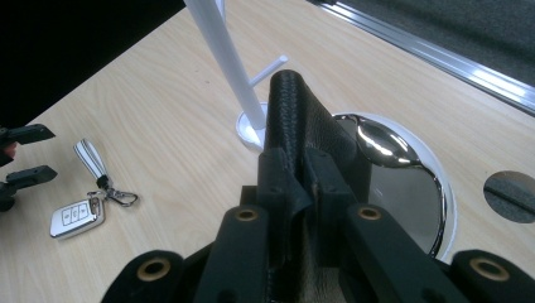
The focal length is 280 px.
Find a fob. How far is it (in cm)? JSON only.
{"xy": [81, 216], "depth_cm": 33.4}
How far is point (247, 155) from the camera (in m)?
0.329
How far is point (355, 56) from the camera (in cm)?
35.4
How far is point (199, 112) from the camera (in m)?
0.380
